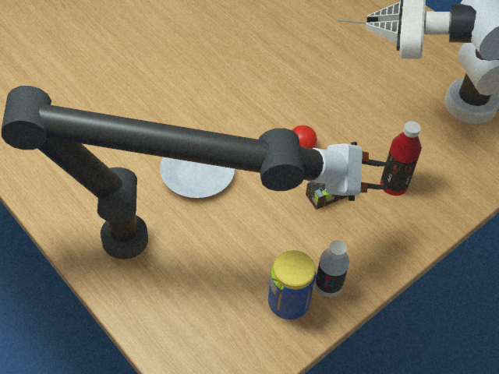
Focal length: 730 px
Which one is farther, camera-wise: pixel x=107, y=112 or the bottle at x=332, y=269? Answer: pixel x=107, y=112
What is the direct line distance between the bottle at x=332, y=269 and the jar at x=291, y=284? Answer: about 0.09 metres
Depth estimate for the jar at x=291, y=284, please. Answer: about 1.21 metres
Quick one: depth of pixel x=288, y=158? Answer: about 1.09 metres
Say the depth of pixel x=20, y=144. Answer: about 1.10 metres
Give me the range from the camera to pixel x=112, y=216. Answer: about 1.27 metres
